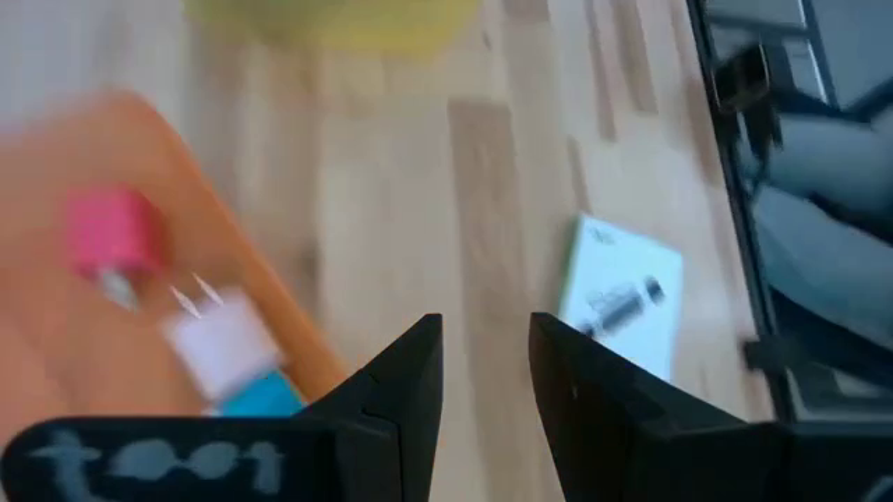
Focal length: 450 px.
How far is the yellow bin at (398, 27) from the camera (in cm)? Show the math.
True span ≈ 15.0 cm
Edge pixels: (229, 28), (459, 28)
Apparent span = 459 − 229 = 230 px
Depth = focal length × true span ÷ apparent span = 450 × 15.0 ÷ 230 = 29.3 cm
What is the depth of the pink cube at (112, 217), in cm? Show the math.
True span ≈ 4.2 cm
Edge pixels: (111, 187), (116, 269)
Apparent span = √((116 − 111)² + (269 − 187)²) = 82 px
Depth = focal length × true span ÷ apparent span = 450 × 4.2 ÷ 82 = 23.0 cm
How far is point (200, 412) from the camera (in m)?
0.239
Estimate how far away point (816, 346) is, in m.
0.352
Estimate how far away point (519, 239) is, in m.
0.312
